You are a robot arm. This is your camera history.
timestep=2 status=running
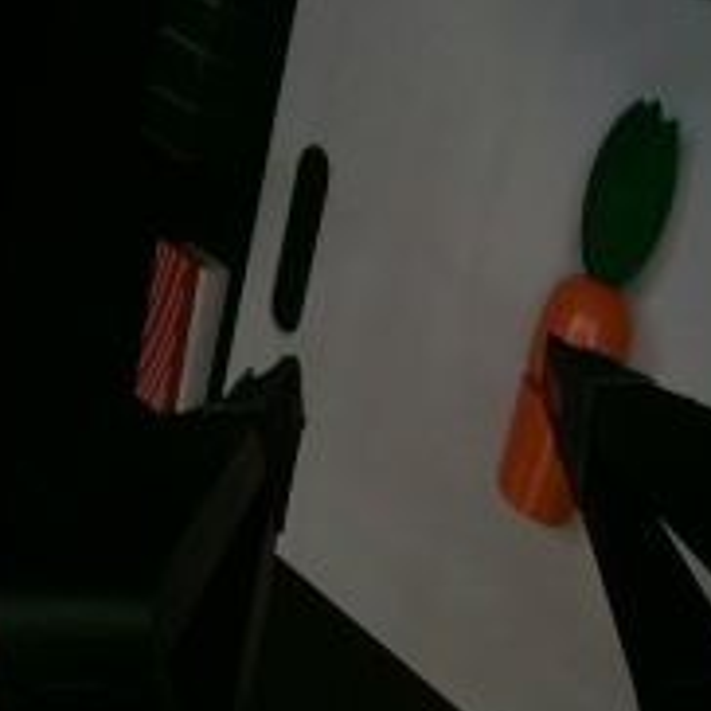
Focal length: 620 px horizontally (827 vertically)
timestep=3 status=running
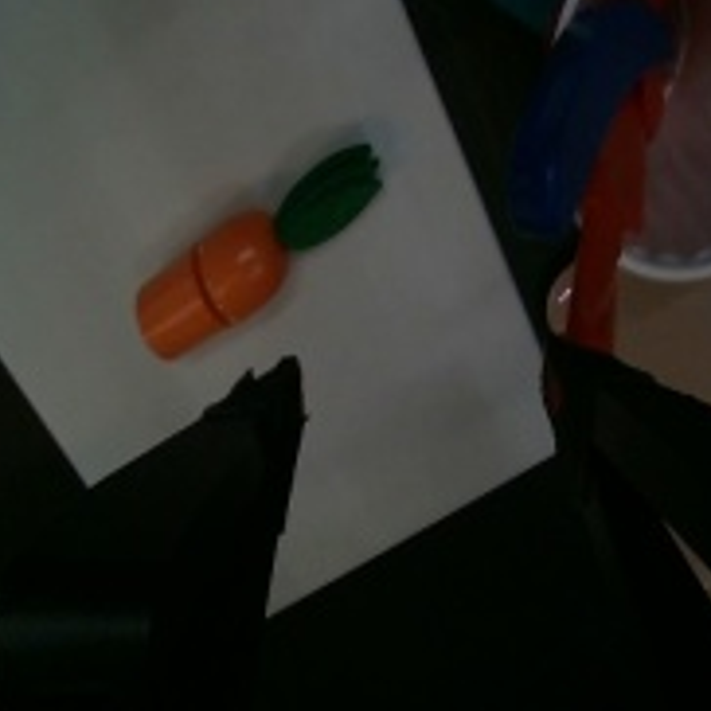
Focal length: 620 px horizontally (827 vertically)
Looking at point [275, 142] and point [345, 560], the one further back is point [345, 560].
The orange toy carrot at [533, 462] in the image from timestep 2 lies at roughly 10.0 in from the camera.
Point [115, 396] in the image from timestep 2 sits 17.3 in from the camera.
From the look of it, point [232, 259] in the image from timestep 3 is 11.2 in from the camera.
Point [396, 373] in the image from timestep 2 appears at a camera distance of 12.1 in.
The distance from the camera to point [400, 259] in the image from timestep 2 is 11.8 in.
